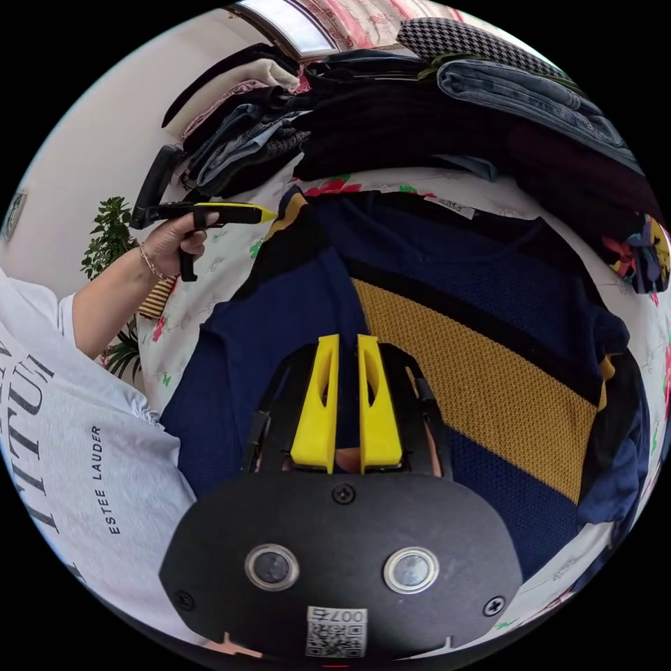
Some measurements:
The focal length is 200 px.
In the real scene, the surface at (442, 221) and the surface at (291, 271) are separated by 7 inches, point to point.
The depth of the surface at (340, 201) is 9 inches.
From the look of it, the surface at (442, 221) is 6 inches from the camera.
Taking the surface at (488, 288) as the reference, the surface at (291, 271) is farther away by 3 inches.
Given the surface at (294, 392) and the surface at (216, 338), the farther one from the lens is the surface at (216, 338).
